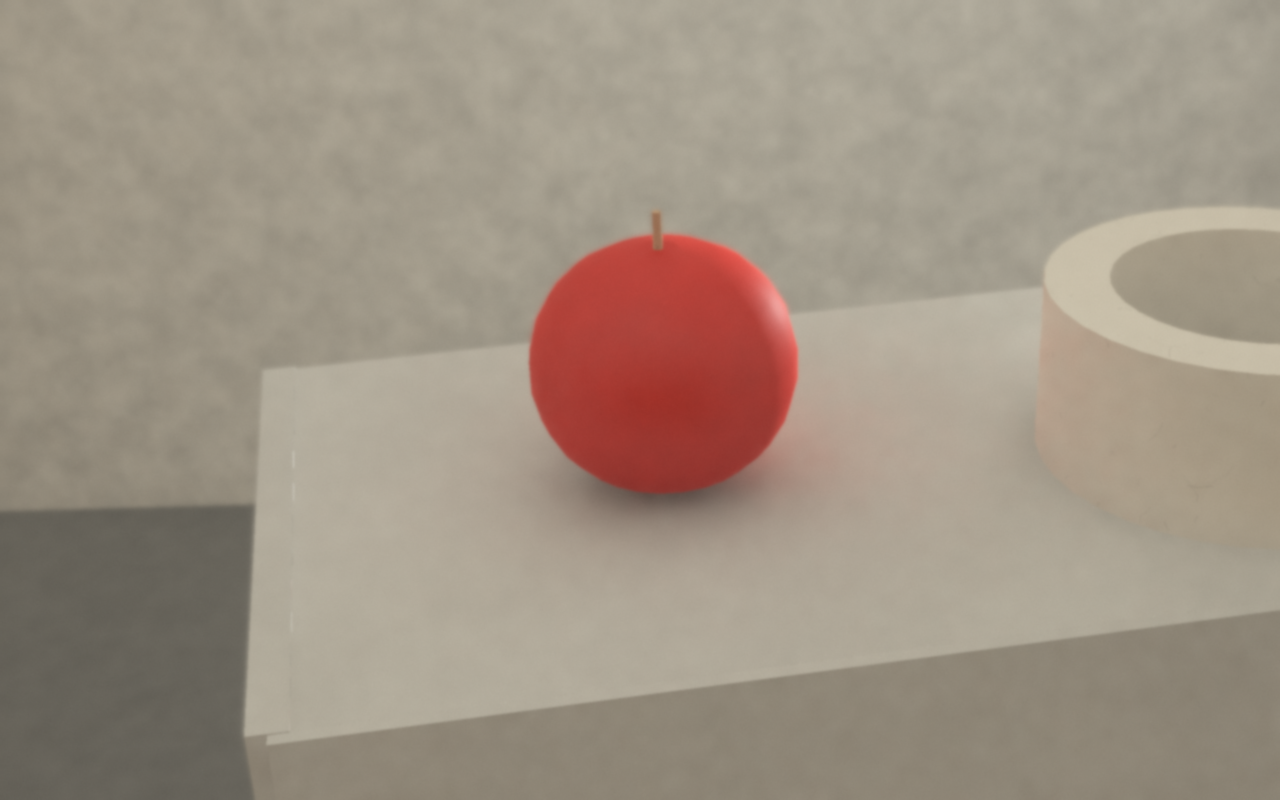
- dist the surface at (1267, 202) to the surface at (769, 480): 2634 mm
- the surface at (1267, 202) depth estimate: 2930 mm
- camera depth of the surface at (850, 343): 575 mm
